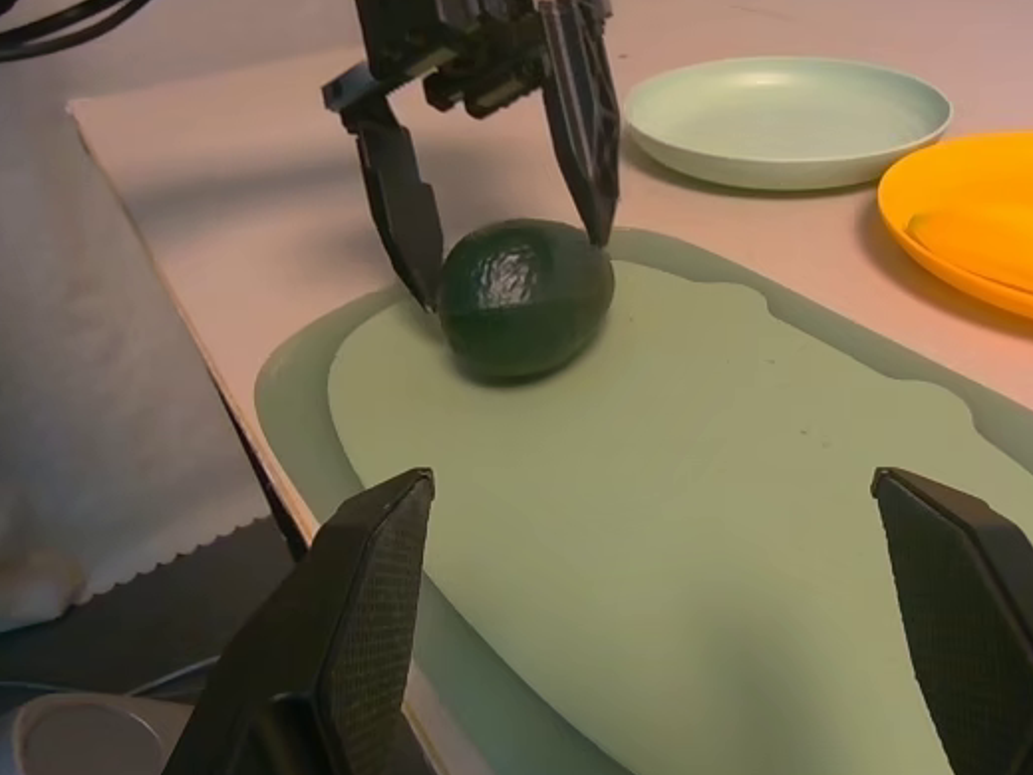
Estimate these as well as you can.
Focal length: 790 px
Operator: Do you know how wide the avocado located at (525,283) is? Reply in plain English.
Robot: Edge to edge, the avocado located at (525,283) spans 65 mm.
